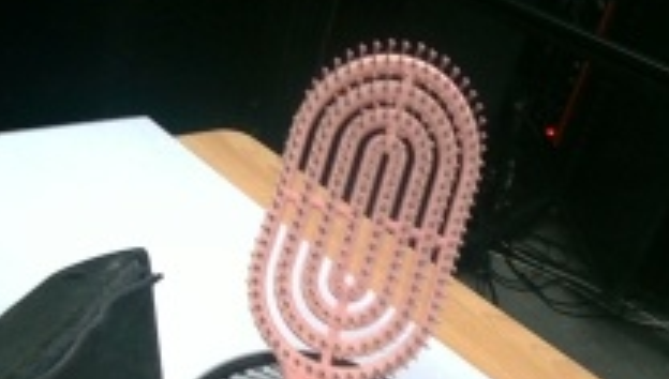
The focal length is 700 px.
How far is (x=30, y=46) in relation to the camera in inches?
44.57

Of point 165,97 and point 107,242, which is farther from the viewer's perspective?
point 165,97

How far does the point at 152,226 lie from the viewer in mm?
479

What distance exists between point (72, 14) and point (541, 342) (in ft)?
3.09

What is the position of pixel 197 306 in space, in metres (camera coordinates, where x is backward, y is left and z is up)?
(-0.417, 0.079, -0.070)

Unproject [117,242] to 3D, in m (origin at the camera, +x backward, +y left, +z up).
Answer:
(-0.454, 0.136, -0.034)

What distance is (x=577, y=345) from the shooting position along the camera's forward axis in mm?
1663

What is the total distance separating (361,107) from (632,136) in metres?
1.64

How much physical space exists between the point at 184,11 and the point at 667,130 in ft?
3.58

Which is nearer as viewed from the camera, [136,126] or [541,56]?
[136,126]

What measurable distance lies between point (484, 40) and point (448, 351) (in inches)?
52.15

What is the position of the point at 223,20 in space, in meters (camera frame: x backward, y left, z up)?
(-1.307, 0.196, 0.303)

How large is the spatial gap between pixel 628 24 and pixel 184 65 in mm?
1091

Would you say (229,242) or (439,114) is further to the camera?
(229,242)

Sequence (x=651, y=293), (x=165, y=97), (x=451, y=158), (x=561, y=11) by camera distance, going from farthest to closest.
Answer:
1. (x=651, y=293)
2. (x=561, y=11)
3. (x=165, y=97)
4. (x=451, y=158)

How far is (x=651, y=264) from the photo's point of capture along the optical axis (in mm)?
1691

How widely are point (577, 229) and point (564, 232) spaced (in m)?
0.08

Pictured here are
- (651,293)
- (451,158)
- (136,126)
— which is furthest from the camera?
(651,293)

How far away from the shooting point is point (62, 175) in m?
0.51

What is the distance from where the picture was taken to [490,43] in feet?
5.36

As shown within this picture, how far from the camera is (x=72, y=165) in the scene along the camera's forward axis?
52.3cm

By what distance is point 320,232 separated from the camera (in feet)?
0.83

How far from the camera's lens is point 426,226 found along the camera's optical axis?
25.5 centimetres
